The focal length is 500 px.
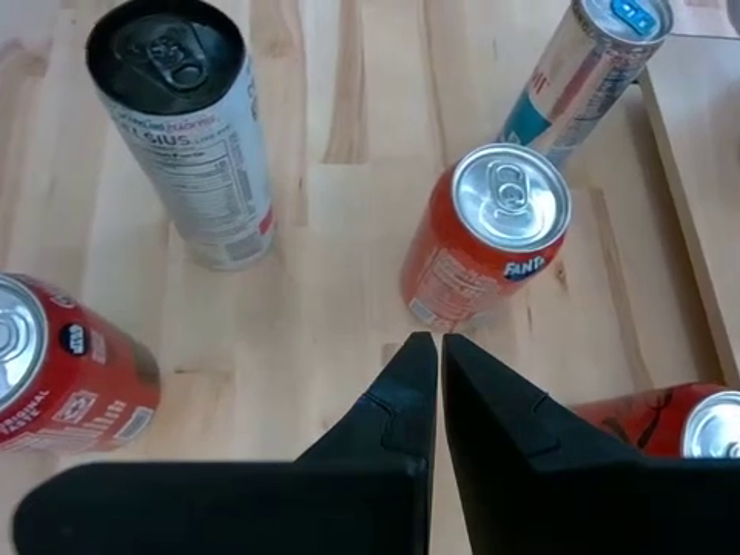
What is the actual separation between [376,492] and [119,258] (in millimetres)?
320

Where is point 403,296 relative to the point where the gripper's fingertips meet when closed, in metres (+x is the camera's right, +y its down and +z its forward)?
(0.004, -0.005, 0.212)

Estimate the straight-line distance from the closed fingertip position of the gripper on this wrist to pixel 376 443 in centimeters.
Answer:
5.0

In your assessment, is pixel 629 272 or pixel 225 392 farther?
pixel 629 272

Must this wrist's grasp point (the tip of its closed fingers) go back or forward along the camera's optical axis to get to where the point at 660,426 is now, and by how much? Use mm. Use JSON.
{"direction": "forward", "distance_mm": 87}

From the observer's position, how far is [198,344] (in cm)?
30.1

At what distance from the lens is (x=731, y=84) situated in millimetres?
354

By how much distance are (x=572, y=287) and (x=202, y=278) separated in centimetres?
24.4

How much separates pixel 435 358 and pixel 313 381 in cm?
22.0

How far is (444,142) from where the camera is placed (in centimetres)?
36.7

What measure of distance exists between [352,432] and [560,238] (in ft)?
0.578

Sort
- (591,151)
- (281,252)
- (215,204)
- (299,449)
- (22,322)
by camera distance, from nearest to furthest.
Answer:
(22,322) → (215,204) → (299,449) → (281,252) → (591,151)

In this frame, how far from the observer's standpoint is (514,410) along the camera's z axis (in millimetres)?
69

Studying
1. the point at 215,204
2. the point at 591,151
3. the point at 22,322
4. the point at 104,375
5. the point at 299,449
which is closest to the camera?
the point at 22,322

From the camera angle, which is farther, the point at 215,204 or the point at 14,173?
the point at 14,173

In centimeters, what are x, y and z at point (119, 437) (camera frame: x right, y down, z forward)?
(-12.3, 7.8, 25.3)

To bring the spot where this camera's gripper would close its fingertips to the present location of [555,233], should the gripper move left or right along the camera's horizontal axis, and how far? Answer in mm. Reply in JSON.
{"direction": "right", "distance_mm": 63}

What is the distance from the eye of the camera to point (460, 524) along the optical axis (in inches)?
11.04

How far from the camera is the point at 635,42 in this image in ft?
0.791

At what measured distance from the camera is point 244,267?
1.035ft

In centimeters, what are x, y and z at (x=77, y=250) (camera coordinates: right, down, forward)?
(-17.8, -1.7, 31.4)

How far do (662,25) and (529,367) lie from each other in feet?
0.677

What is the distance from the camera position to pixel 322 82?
375 millimetres

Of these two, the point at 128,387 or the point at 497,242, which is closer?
the point at 497,242

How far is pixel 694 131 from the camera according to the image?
1.105 ft

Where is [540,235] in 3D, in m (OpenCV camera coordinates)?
(0.073, -0.018, 0.211)

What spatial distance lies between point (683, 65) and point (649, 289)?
0.566ft
